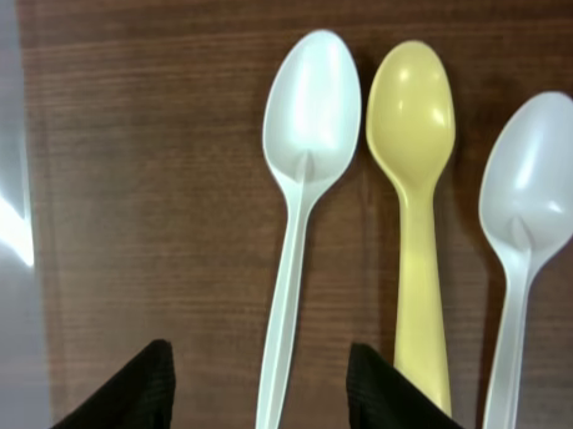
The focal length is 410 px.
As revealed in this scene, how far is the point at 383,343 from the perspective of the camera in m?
0.167

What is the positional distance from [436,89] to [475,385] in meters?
0.117

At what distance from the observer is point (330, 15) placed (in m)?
0.169

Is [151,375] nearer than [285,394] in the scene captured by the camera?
Yes

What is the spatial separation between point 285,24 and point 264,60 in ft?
0.058

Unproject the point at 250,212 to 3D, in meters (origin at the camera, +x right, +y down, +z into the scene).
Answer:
(-0.015, -0.001, 0.169)

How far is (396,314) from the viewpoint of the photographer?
0.547 ft

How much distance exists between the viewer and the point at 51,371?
170 mm

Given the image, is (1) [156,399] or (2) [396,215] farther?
(2) [396,215]

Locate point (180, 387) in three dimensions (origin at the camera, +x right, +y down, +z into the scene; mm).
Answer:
(-45, 73, 169)

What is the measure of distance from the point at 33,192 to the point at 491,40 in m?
0.203

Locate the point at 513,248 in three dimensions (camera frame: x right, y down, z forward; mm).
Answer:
(85, 13, 157)

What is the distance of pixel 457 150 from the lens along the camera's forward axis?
167mm

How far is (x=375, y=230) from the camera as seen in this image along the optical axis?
16.7cm

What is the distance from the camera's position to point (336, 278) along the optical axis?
0.549ft

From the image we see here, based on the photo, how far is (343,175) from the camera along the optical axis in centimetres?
16.8

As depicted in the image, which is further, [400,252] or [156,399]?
[400,252]

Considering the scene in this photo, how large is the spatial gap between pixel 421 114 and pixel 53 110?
0.507 ft

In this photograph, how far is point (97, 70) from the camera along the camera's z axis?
171 millimetres

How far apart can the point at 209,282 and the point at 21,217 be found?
0.089 metres

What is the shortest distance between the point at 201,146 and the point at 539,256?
0.139 m
